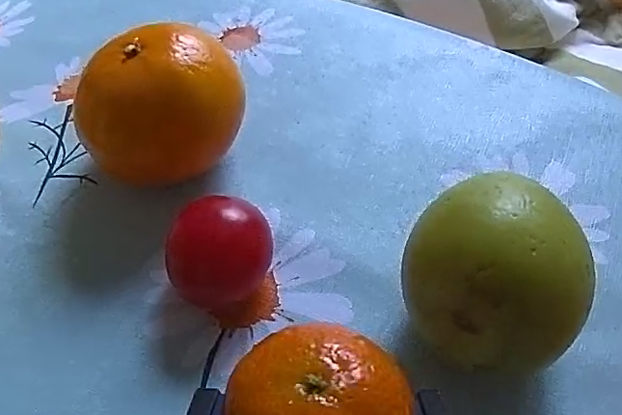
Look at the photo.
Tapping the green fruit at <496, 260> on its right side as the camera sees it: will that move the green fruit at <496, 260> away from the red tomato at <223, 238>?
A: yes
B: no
B
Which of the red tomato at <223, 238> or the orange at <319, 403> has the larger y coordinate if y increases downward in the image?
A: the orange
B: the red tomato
A
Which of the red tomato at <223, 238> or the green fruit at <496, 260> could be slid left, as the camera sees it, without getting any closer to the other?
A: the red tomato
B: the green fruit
A
